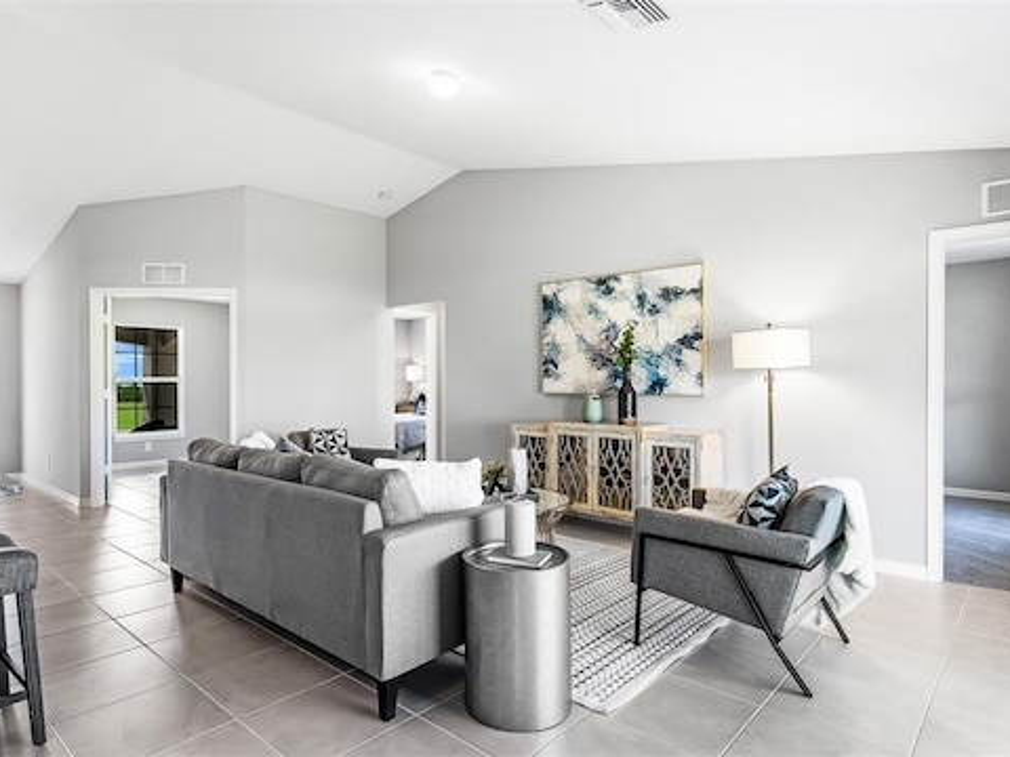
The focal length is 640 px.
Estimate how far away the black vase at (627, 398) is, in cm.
487.5
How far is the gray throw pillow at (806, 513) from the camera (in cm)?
253.3
